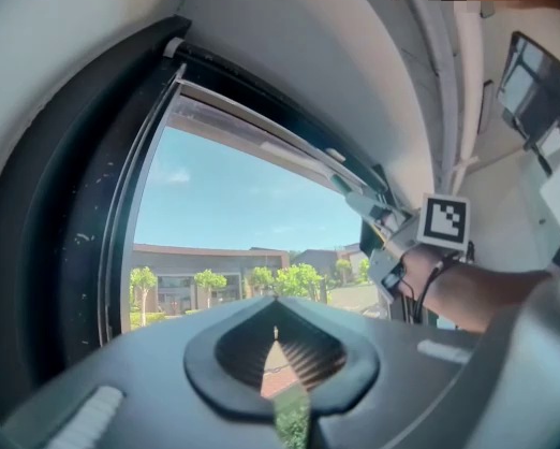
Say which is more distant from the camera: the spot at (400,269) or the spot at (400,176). the spot at (400,176)
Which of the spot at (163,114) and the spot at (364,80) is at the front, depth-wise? the spot at (163,114)
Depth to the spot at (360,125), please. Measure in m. approx. 0.454 m
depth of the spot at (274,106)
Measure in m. approx. 0.250 m
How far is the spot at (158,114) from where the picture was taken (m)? approx. 0.138 m
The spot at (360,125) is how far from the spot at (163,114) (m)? approx. 0.544 m
